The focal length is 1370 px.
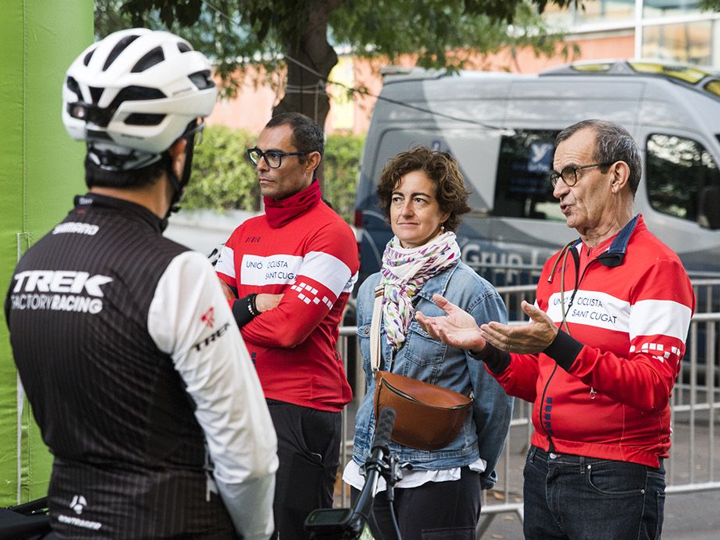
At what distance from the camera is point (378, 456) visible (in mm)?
3344

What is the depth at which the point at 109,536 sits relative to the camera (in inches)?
104

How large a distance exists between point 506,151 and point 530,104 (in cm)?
54

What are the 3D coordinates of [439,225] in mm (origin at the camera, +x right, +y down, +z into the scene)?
(264, -147, 4553)

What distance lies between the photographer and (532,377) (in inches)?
161

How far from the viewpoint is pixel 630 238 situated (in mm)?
3892

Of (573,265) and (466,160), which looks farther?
(466,160)

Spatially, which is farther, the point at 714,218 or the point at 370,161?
the point at 370,161

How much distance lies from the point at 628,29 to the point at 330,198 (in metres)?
7.28

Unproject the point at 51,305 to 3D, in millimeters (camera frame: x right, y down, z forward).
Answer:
(-580, 67, 2593)

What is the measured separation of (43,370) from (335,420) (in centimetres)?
228

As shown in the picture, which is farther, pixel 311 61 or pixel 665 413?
pixel 311 61

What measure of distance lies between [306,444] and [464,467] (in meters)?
0.61

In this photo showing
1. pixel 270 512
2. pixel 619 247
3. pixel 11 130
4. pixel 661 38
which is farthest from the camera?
pixel 661 38

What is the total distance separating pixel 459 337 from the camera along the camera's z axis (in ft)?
12.4

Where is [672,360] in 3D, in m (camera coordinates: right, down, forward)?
(0.86, 0.25, 3.74)

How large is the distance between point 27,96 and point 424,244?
1.55 m

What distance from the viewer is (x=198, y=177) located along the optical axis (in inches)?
1276

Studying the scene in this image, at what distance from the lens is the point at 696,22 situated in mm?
27121

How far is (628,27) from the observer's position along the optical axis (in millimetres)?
28370

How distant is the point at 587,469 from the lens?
3822 mm

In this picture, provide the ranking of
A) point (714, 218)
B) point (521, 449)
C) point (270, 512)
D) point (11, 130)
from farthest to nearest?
point (714, 218) → point (521, 449) → point (11, 130) → point (270, 512)

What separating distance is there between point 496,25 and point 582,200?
48.2ft
